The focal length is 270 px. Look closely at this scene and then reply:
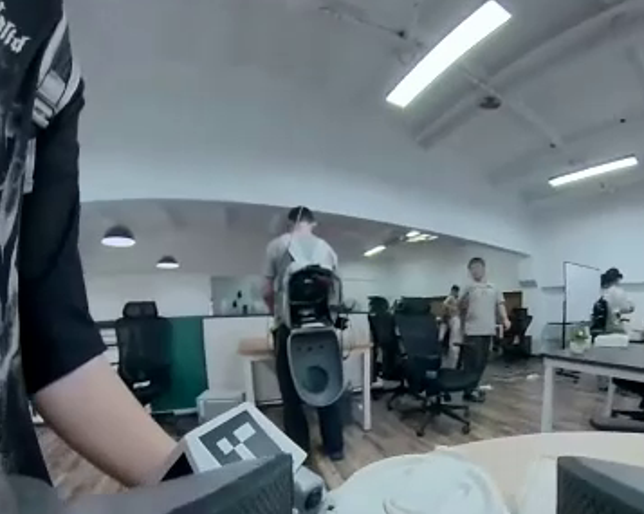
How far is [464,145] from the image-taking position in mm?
3800

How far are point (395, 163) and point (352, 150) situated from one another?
641 mm

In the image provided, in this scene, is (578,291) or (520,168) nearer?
(578,291)

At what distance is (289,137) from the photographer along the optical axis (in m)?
3.47

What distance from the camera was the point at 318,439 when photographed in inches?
75.13

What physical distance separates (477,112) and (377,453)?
12.563 ft

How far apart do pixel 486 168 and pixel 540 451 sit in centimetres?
494.7

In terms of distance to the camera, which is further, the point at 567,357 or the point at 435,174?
the point at 435,174

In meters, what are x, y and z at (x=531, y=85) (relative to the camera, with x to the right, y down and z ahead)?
(1.966, -1.974, 2.196)

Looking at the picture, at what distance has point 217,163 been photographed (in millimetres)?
3213

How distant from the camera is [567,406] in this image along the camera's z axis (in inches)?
66.88

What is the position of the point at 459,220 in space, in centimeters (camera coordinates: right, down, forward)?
(206.3, -64.2, 391.8)

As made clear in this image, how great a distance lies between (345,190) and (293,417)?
271.7cm

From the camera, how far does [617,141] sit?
7.741ft

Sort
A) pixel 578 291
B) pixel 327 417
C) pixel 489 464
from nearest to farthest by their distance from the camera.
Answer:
pixel 489 464
pixel 327 417
pixel 578 291

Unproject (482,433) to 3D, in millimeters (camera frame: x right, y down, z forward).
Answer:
(1230, 1415, 1610)

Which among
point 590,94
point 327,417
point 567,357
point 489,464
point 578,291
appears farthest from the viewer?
point 578,291

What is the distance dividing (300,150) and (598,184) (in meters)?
4.72

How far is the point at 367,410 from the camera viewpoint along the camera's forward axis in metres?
2.05

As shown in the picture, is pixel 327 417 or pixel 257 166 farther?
pixel 257 166

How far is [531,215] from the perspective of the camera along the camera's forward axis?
4421 millimetres

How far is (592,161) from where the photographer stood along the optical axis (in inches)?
114.15

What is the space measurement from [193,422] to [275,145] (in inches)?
121.21
